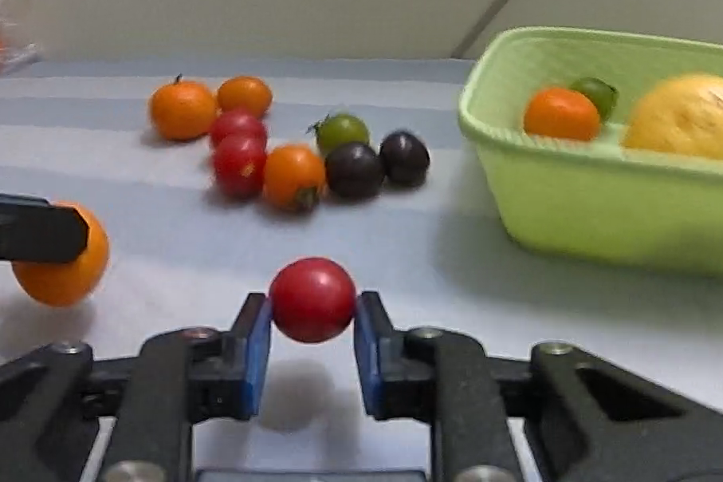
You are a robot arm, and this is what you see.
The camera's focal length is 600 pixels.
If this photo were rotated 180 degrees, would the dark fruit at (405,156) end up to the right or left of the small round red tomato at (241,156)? Left
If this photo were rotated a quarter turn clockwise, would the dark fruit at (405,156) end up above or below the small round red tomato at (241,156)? Below
